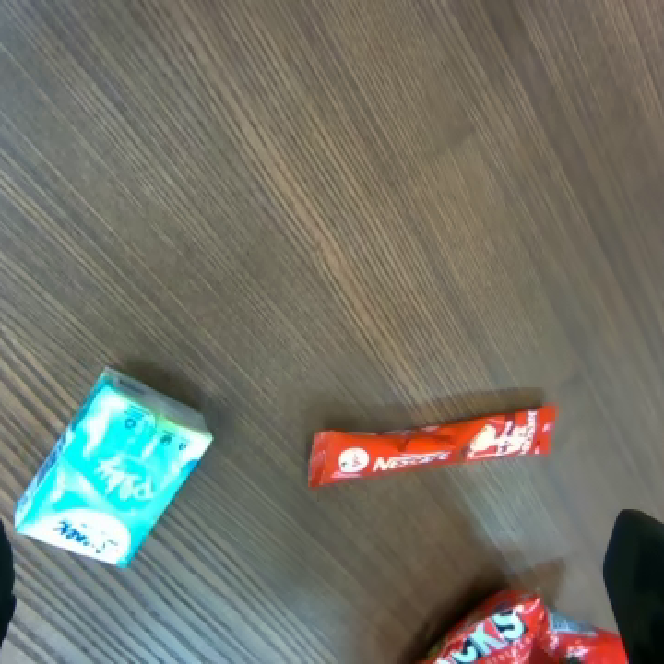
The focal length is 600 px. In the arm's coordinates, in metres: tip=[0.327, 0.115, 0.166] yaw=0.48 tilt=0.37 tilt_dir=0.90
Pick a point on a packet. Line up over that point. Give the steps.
Packet: at (120, 462)
Going straight down, the gripper lands at: (166, 291)
Offset right in the image ≈ -0.025 m
Offset up in the image ≈ -0.064 m
Image right, in the arm's axes = (cos(yaw), sin(yaw)) = (cos(0.48), sin(0.48)) = (0.887, 0.462)
Image up, in the arm's axes = (-sin(yaw), cos(yaw)) = (-0.462, 0.887)
Move = offset right · image right + offset up · image up = -0.025 · (0.887, 0.462) + (-0.064) · (-0.462, 0.887) = (0.007, -0.068) m
Goal = tip + move = (0.327, 0.115) + (0.007, -0.068) = (0.334, 0.047) m
Length of the move = √(0.007² + (-0.068)²) = 0.068 m
Lined up to begin with (within 0.02 m)? 0.068 ≥ 0.02, so no
